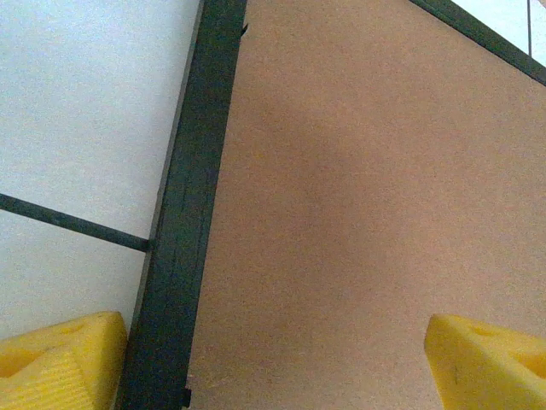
Input: Which gripper-frame move puts the fingers right at the board located at [358, 196]?
A: 38 mm left, 8 mm up, 71 mm forward
B: 38 mm right, 8 mm up, 71 mm forward
Output: B
